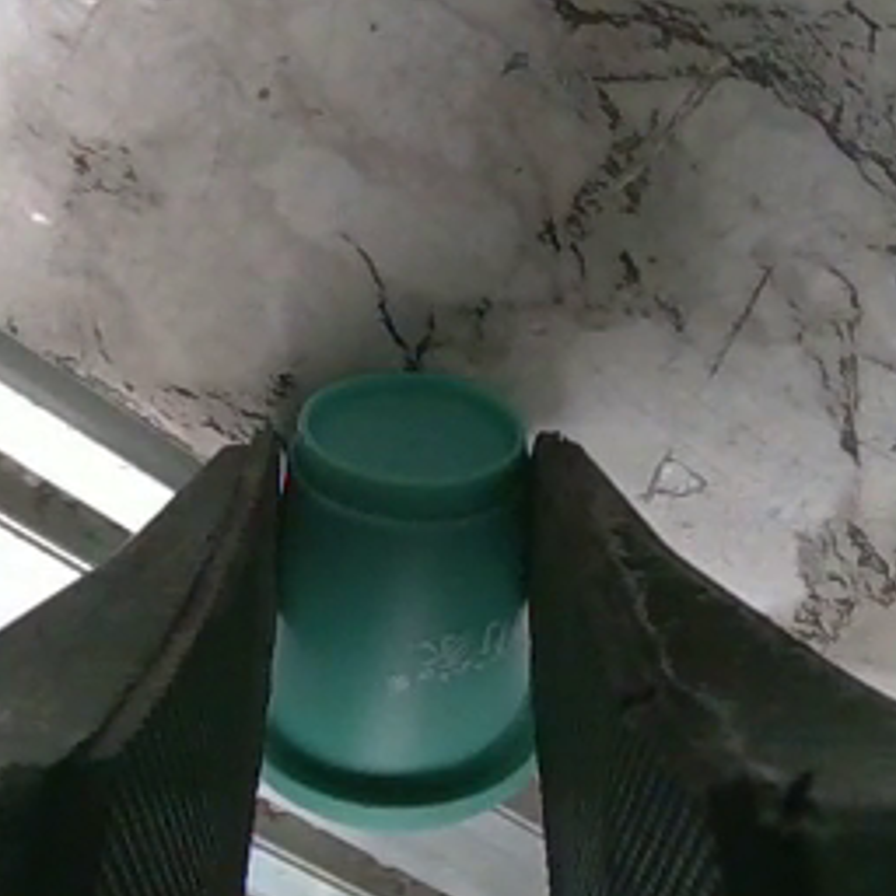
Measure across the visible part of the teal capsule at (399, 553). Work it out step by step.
Physical size ≈ 4.7 cm
Edges: (399, 372), (399, 831)
Size in the image = 831 − 372 = 459 px
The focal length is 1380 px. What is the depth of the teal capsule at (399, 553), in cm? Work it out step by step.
Depth = focal length × physical size ÷ size in the image = 1380 × 4.7 ÷ 459 = 14.1 cm
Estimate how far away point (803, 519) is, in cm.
17.0
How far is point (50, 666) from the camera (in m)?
0.085
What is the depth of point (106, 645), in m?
0.089
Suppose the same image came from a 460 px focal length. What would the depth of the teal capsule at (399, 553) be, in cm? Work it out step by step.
Depth = focal length × physical size ÷ size in the image = 460 × 4.7 ÷ 459 = 4.7 cm
